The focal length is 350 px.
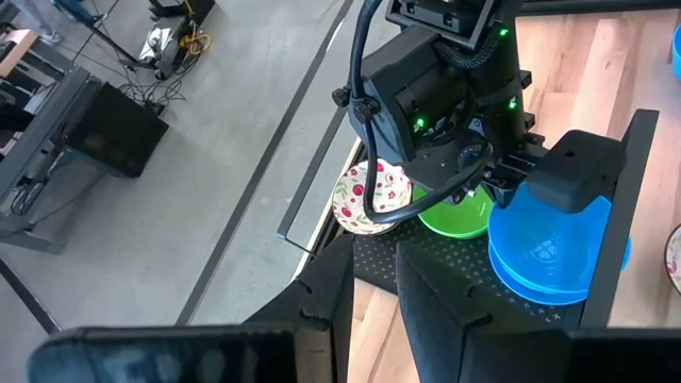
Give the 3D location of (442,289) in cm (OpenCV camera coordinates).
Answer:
(2.1, 2.0, 7.3)

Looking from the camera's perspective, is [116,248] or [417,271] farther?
[116,248]

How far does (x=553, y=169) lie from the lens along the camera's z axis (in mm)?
252

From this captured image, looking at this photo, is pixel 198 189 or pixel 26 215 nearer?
pixel 198 189

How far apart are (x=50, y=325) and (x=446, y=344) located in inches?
116.97

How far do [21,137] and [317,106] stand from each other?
198.3 cm

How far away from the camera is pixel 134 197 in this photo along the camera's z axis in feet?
7.867

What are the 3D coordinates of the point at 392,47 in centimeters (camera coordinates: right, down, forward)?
(3.0, -9.2, 21.5)

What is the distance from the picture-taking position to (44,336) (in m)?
2.177

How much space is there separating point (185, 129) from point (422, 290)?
8.894 ft

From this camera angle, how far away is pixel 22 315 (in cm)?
237.7

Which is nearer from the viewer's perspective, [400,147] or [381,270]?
[400,147]

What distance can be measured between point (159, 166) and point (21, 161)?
85.5 centimetres

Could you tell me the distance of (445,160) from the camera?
0.276 meters

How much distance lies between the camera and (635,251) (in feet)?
1.252

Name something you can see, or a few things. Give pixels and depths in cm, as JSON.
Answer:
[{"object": "white floral bowl", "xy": [352, 200], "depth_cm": 53.7}]

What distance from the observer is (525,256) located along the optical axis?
0.376 metres

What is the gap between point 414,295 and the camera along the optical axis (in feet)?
0.279
